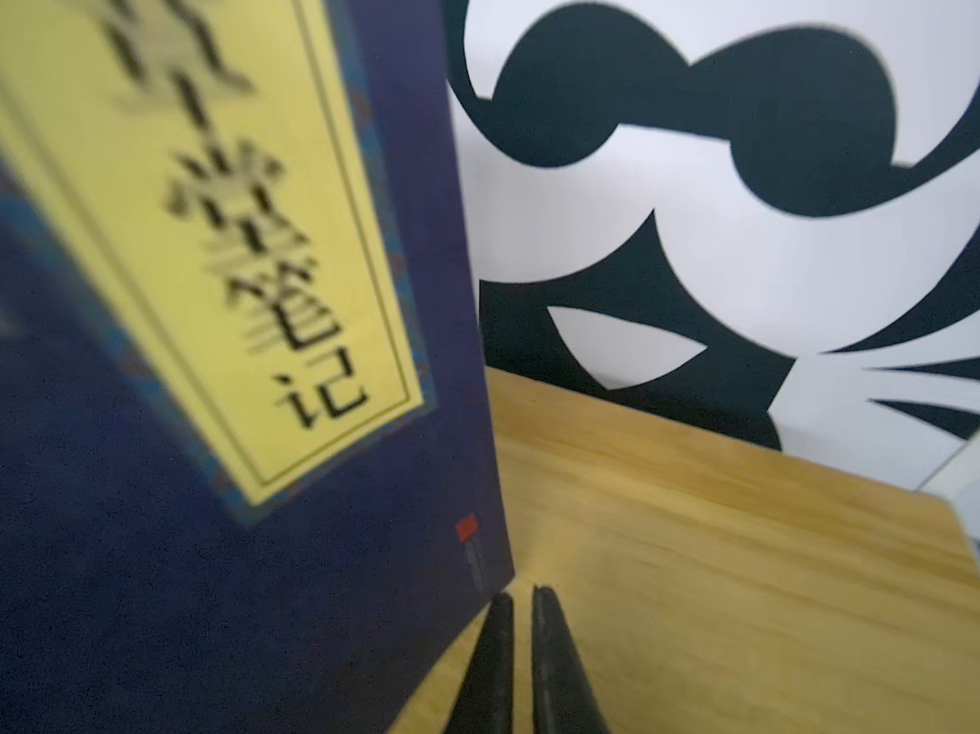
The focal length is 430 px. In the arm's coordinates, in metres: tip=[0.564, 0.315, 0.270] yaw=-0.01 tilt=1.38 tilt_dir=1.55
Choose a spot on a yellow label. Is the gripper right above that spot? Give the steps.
Yellow label: at (262, 423)
Going straight down, the gripper lands at: (528, 678)
Gap right in the image ≈ -0.044 m
Gap up in the image ≈ 0.002 m
Image right, in the arm's axes = (cos(yaw), sin(yaw)) = (cos(-0.01), sin(-0.01)) = (1.000, -0.010)
Image up, in the arm's axes = (-sin(yaw), cos(yaw)) = (0.010, 1.000)
Move = gap right * image right + gap up * image up = -0.044 * (1.000, -0.010) + 0.002 * (0.010, 1.000) = (-0.044, 0.002) m
Goal = tip + move = (0.564, 0.315) + (-0.044, 0.002) = (0.520, 0.317) m
Length of the move = sqrt((-0.044)^2 + 0.002^2) = 0.044 m
Lined up (within 0.02 m)? 0.044 >= 0.02, so no
